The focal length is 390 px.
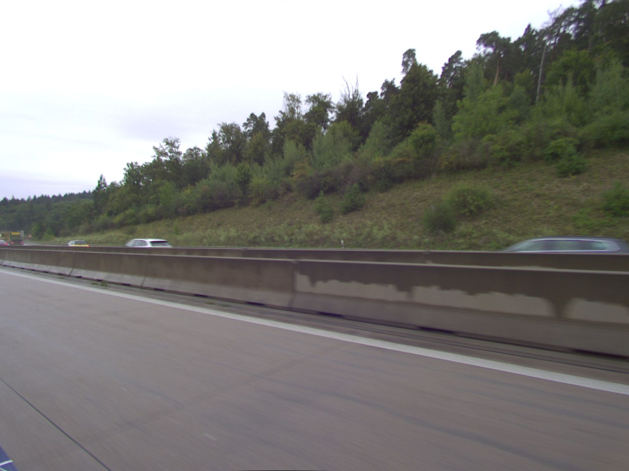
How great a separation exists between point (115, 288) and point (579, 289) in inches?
458

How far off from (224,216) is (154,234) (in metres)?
13.4

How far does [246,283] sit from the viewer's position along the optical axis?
8.99 m

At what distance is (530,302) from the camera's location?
562cm

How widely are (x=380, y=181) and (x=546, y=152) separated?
46.4 feet

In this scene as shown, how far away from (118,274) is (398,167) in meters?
32.2

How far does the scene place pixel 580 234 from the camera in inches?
988

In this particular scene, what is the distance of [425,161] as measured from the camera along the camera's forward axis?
126 ft

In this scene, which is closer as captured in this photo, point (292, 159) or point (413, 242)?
point (413, 242)

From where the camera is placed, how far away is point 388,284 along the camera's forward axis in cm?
681

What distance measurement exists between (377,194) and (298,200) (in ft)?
35.3

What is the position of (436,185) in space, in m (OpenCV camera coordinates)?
(11.08, -4.50, 36.91)

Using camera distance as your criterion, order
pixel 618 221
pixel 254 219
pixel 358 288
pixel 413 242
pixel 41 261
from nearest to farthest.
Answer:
pixel 358 288, pixel 41 261, pixel 618 221, pixel 413 242, pixel 254 219

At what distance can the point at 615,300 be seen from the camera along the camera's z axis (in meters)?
5.12

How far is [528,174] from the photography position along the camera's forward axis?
32488 mm

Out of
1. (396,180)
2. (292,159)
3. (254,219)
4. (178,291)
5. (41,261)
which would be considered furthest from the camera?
(292,159)

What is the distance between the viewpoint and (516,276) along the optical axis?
18.8 feet

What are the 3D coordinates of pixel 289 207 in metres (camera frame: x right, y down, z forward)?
(-3.01, -3.18, 46.26)

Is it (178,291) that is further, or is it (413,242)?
(413,242)

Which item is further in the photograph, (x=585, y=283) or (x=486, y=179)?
(x=486, y=179)

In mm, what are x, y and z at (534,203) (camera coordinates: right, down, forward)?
(15487, -2248, 29166)

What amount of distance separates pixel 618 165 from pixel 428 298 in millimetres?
30422

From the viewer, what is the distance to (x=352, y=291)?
23.8 feet
